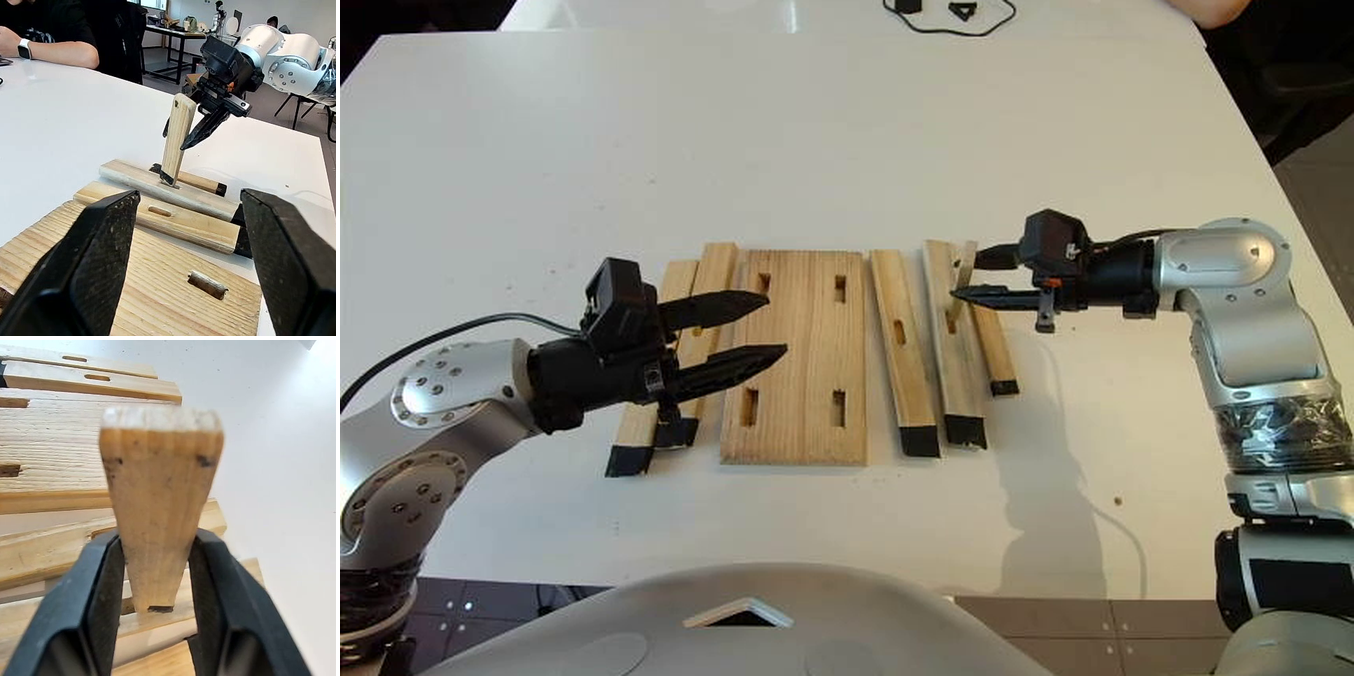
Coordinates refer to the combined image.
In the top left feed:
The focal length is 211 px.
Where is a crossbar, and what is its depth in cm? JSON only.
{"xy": [178, 136], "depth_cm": 26.5}
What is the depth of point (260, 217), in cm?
7.7
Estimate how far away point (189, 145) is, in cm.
26.7
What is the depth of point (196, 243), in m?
0.25
